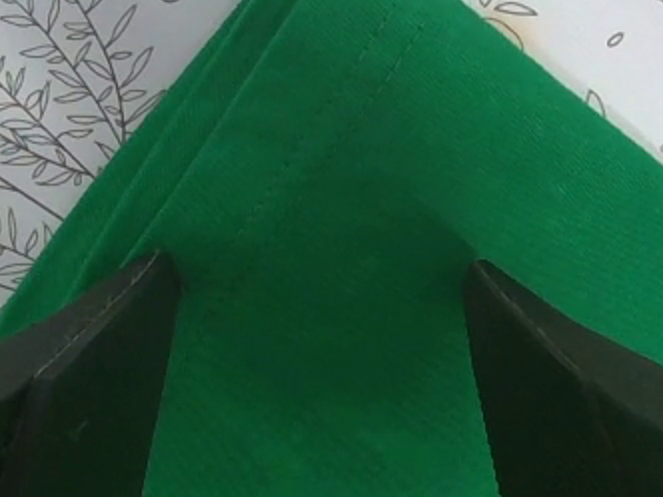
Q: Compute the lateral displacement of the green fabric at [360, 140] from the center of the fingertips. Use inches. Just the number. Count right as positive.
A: 0.4
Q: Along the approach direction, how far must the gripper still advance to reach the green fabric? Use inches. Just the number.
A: 0.8
